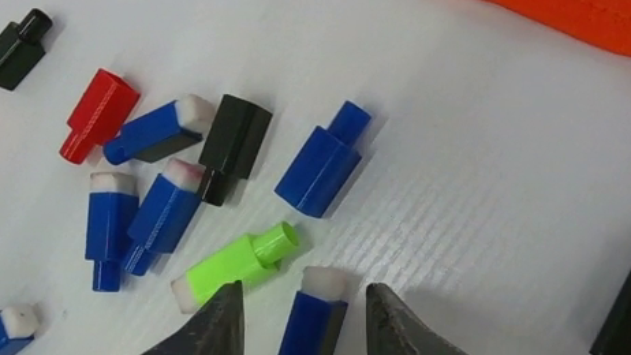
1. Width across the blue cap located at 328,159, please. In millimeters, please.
15 millimetres.
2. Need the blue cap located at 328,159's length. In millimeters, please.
33 millimetres.
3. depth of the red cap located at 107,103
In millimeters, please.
200 millimetres.
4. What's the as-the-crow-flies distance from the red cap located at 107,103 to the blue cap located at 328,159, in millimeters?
86 millimetres.
